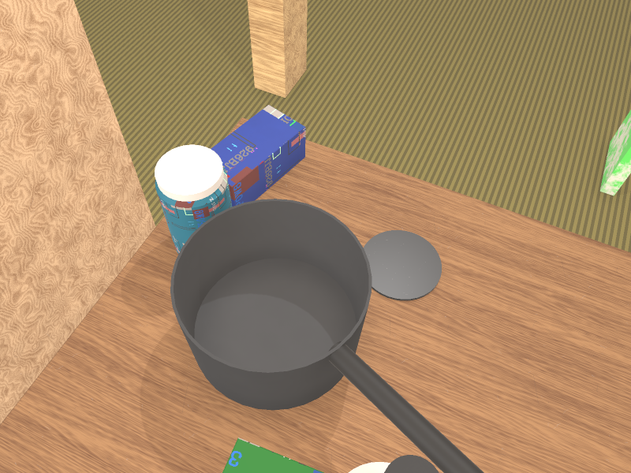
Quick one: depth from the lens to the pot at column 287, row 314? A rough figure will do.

It's about 649 millimeters away.

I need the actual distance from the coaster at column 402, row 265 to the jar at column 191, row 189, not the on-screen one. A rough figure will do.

approx 279 millimeters

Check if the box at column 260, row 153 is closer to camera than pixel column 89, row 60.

yes

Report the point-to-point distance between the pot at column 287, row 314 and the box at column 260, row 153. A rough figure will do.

It comes to 216 millimeters.

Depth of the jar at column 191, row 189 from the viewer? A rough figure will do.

I'd say 579 millimeters.

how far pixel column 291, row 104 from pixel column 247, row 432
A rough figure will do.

That's roughly 1486 millimeters.

